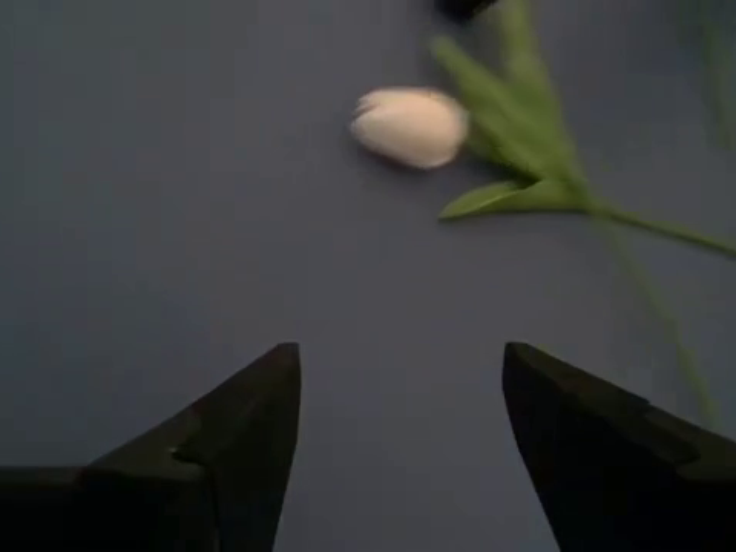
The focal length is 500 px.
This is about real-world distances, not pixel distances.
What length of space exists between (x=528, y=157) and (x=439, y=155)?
0.056m

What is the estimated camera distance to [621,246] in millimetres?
274

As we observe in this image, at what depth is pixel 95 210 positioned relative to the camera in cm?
16.6

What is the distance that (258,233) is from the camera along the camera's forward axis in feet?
0.616

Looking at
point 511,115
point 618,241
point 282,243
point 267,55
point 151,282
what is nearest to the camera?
point 151,282

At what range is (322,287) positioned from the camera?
0.191 m

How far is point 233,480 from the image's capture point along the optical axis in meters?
0.064

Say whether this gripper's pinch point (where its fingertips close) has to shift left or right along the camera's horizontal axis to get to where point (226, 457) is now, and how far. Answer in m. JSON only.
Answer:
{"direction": "left", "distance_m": 0.026}

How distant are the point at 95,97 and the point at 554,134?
209mm

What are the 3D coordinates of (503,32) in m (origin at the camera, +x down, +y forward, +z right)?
(-0.142, 0.291, 0.079)

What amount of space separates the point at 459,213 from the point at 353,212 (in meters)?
0.053

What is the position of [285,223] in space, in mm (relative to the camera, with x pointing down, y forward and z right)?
(-21, 194, -32)

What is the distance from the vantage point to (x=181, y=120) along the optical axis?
190 mm

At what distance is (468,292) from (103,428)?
0.488ft

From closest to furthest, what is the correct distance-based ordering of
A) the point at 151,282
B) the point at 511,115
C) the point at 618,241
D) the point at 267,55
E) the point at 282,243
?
the point at 151,282 < the point at 282,243 < the point at 267,55 < the point at 511,115 < the point at 618,241

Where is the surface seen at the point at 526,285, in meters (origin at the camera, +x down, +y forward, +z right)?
(0.005, 0.235, 0.075)

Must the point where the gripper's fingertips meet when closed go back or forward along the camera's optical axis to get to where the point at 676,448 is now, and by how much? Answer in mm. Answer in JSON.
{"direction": "back", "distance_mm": 48}

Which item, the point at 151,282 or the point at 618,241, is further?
the point at 618,241

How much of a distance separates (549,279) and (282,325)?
136 millimetres

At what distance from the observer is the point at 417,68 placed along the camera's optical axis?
0.253 meters

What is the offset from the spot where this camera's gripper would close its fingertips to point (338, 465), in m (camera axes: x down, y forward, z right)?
(0.046, 0.062, -0.019)

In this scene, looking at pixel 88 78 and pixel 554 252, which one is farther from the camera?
pixel 554 252

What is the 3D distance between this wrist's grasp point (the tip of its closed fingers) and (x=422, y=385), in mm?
90

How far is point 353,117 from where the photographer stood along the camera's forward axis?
22.5cm

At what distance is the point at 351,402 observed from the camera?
18.1 cm

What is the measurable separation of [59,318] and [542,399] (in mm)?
142

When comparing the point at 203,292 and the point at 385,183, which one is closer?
the point at 203,292
